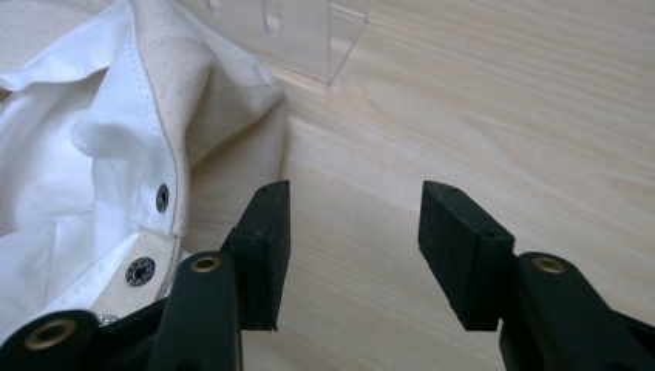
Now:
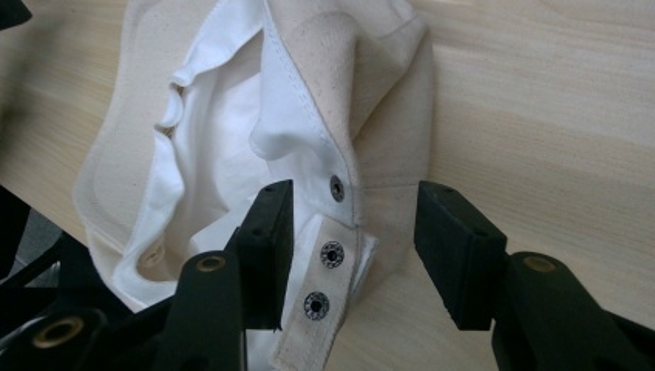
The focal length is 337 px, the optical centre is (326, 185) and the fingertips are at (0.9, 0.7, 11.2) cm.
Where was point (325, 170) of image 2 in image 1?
[154, 178]
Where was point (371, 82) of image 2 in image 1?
[220, 112]
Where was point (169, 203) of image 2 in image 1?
out of view
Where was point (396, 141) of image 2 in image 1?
[240, 182]
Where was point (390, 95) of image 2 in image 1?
[241, 139]
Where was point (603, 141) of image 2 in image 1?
[407, 213]
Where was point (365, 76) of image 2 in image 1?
[215, 103]
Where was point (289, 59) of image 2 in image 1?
[141, 63]
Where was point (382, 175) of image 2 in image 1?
[220, 211]
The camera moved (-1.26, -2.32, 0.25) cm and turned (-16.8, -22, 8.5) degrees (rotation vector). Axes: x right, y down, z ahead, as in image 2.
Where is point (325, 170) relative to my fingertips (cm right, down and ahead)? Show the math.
Match in image 1: (154, 178)
Lens distortion: small
Corrected for the turn = (154, 178) rotated by (16.8, 22, -8.5) degrees = (287, 96)
Parallax in y = 96 - 170 = -74 px
Pixels from centre = 96 - 185 = -89 px
Depth = (focal length * move down - pixels from centre * move ahead) / parallax = (337 * (-2.32) - (-89) * 0.25) / (-74) = (-781.84 - (-22.25)) / (-74) = -759.59 / (-74) = 10.3 cm
Right of the camera = (x - centre x) * depth / focal length = (325 - 326) * 10.3 / 337 = 0.0 cm
Down from the camera = (y - centre y) * depth / focal length = (170 - 185) * 10.3 / 337 = -0.5 cm
From the fingertips = (right, down, depth) - fingertips = (0.0, -0.5, 10.3) - (0.9, 0.7, 11.2) = (-0.9, -1.2, -0.9) cm
Between the fingers? maybe
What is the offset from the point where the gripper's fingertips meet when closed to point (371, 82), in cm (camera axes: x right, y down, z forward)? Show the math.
Match in image 1: (220, 112)
Lens distortion: small
Corrected for the turn = (220, 112) rotated by (16.8, 22, -8.5) degrees = (331, 13)
Parallax in y = 13 - 82 = -69 px
Pixels from centre = 13 - 185 = -172 px
Depth = (focal length * move down - pixels from centre * move ahead) / parallax = (337 * (-2.32) - (-172) * 0.25) / (-69) = (-781.84 - (-43)) / (-69) = -738.84 / (-69) = 10.7 cm
Right of the camera = (x - centre x) * depth / focal length = (371 - 326) * 10.7 / 337 = 1.4 cm
Down from the camera = (y - centre y) * depth / focal length = (82 - 185) * 10.7 / 337 = -3.3 cm
From the fingertips = (right, down, depth) - fingertips = (1.4, -3.3, 10.7) - (0.9, 0.7, 11.2) = (0.5, -4.0, -0.5) cm
Between the fingers? no
